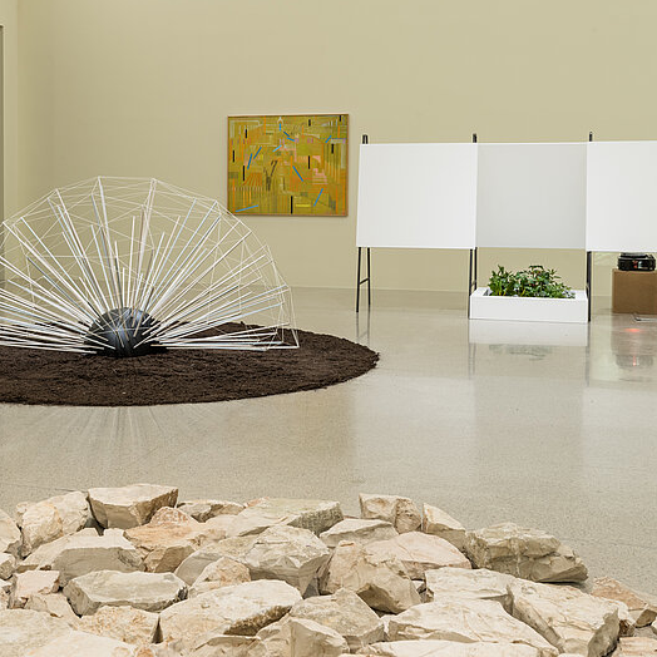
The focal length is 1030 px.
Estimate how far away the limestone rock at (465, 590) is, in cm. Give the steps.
Opposite edges: (425, 581), (510, 592)
Real size ≈ 18.1 cm
Apparent size = sqrt((510 - 425)^2 + (592 - 581)^2) = 86 px
Depth = focal length * real size / apparent size = 1030 * 18.1 / 86 = 216.8 cm
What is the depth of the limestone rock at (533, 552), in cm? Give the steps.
Opposite edges: (466, 538), (586, 567)
Real size ≈ 28.4 cm
Apparent size = sqrt((586 - 466)^2 + (567 - 538)^2) = 123 px
Depth = focal length * real size / apparent size = 1030 * 28.4 / 123 = 237.8 cm
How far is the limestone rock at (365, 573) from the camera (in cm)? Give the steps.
Opposite edges: (328, 565), (420, 597)
Real size ≈ 20.8 cm
Apparent size = sqrt((420 - 328)^2 + (597 - 565)^2) = 97 px
Depth = focal length * real size / apparent size = 1030 * 20.8 / 97 = 220.9 cm
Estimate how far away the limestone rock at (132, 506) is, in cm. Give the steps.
Opposite edges: (90, 508), (177, 499)
Real size ≈ 22.7 cm
Apparent size = sqrt((177 - 90)^2 + (508 - 499)^2) = 87 px
Depth = focal length * real size / apparent size = 1030 * 22.7 / 87 = 268.7 cm
